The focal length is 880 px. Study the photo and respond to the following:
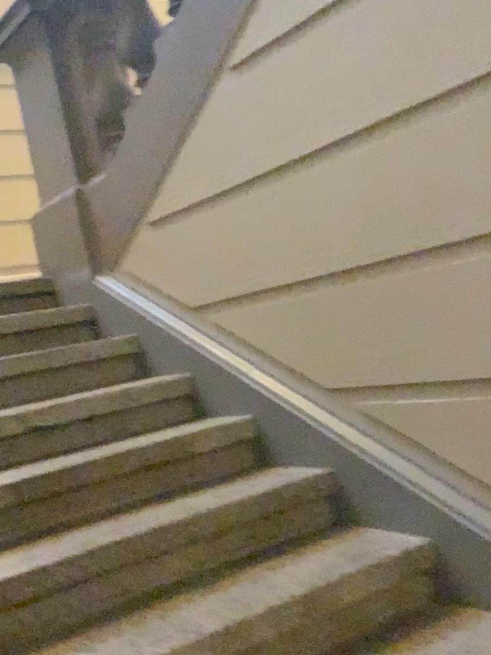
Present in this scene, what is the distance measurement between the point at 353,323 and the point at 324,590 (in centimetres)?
71

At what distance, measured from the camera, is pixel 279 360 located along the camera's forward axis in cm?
252

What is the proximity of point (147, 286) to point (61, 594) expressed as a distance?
148cm

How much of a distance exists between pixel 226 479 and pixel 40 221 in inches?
67.6

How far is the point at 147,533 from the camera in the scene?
1.97 meters

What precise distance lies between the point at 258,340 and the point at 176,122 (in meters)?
0.76

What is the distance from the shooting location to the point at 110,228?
129 inches

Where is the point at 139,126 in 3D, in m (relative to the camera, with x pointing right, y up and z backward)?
(-0.36, 0.68, -3.04)

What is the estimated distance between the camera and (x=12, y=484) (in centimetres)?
220

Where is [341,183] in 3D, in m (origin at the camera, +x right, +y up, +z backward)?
(0.24, 0.35, -2.19)

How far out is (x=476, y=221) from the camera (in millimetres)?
1837

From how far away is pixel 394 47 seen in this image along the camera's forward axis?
196 cm

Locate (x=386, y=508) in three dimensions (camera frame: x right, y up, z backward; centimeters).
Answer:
(35, -45, -214)

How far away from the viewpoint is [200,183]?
2.75 meters

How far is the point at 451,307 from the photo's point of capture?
6.33 feet

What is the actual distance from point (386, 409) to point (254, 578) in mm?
528

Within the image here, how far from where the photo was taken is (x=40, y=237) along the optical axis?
3677 millimetres
